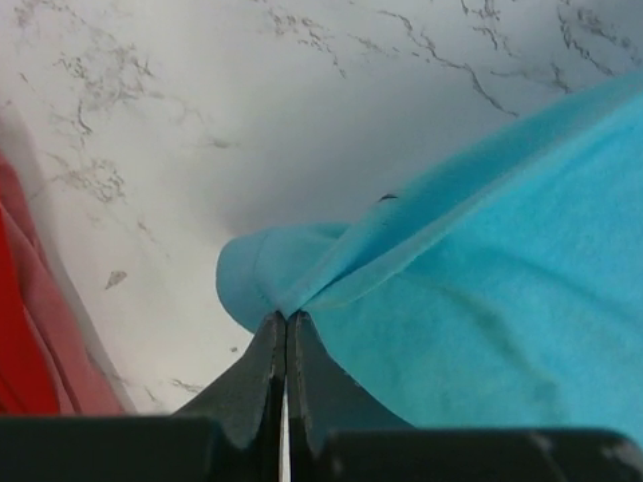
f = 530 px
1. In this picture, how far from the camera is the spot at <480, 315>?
about 0.221m
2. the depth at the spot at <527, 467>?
about 0.032m
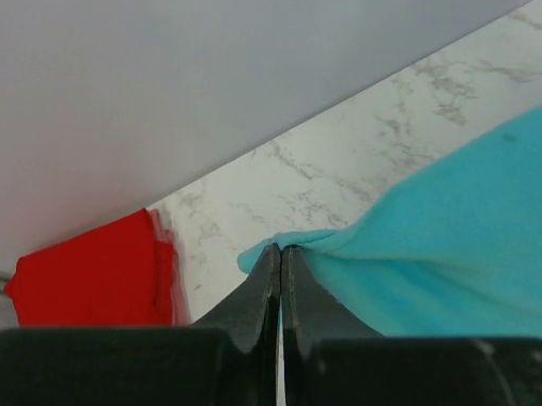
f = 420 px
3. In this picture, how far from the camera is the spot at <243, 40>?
about 0.508m
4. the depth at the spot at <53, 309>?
about 0.609m
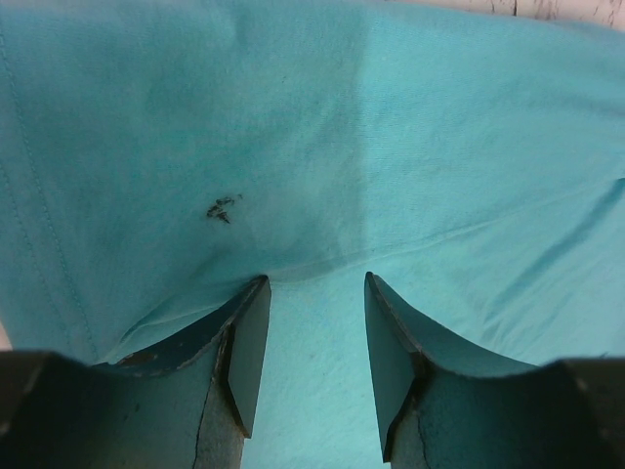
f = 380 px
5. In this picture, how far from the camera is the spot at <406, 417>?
about 0.079m
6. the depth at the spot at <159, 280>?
about 0.126m
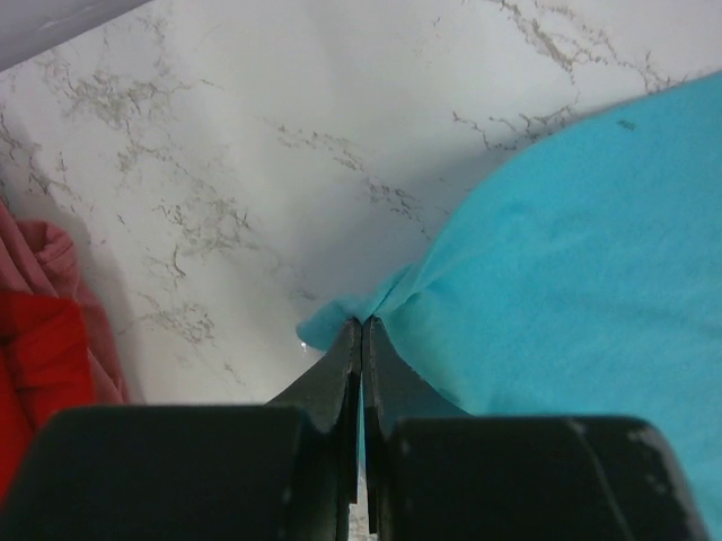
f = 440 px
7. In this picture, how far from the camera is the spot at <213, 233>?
about 0.195m
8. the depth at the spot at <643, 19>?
about 0.193m
